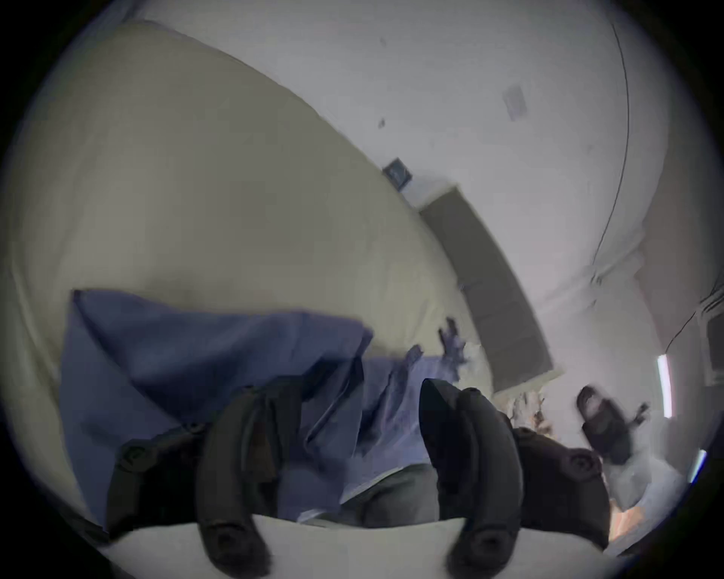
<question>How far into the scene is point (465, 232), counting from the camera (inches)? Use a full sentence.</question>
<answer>In this image, the depth of point (465, 232) is roughly 40.0in.</answer>
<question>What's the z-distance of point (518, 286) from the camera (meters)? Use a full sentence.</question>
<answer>In camera coordinates, point (518, 286) has a depth of 0.773m.</answer>
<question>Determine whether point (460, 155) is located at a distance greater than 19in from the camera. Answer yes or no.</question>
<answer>yes</answer>
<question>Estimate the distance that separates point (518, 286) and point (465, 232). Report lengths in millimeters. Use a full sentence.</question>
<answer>Measured in 3D, the distance from point (518, 286) to point (465, 232) is 399mm.</answer>
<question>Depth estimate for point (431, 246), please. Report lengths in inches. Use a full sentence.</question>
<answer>From the lens, point (431, 246) is about 37.7in away.</answer>
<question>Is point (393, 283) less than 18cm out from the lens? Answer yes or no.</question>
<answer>no</answer>
